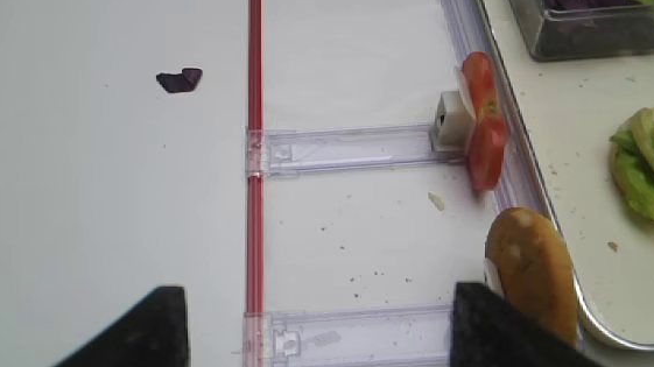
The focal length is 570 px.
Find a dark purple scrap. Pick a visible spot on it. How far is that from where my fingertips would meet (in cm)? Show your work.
Where the fingertips would meet: pixel (320, 323), depth ≈ 12.1 cm
Dark purple scrap: pixel (183, 82), depth ≈ 45.0 cm
Ahead = object depth - fingertip depth = 45.0 - 12.1 = 32.9 cm
Right of the fingertips ≈ -10.5 cm
Down from the fingertips ≈ -11.4 cm
Distance = √(ahead² + right² + down²) = √(32.9² + (-10.5)² + (-11.4)²) = 36.4 cm
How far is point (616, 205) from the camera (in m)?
0.373
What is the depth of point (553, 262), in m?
0.257
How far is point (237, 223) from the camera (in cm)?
37.9
